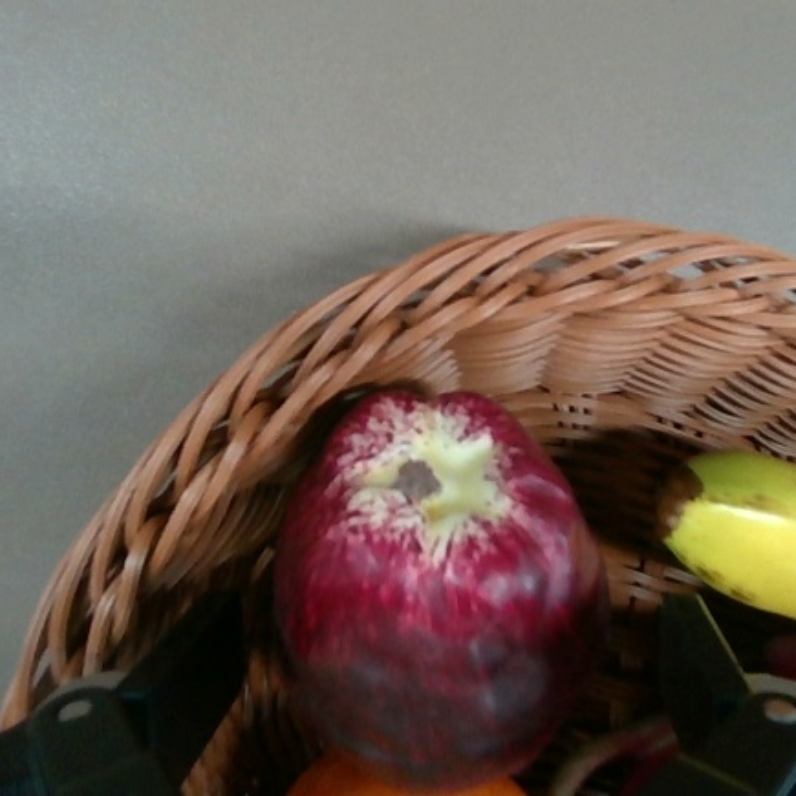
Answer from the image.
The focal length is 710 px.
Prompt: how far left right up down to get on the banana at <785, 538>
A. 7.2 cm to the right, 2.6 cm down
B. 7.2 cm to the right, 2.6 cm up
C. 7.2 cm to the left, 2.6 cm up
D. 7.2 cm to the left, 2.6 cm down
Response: B

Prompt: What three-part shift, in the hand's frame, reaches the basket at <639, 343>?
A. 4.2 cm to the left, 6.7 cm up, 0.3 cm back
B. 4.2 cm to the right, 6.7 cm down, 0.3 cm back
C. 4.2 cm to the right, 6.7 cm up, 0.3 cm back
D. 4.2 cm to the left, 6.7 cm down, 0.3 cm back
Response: C

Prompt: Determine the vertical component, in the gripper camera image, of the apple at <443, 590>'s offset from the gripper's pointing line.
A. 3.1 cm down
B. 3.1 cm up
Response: B

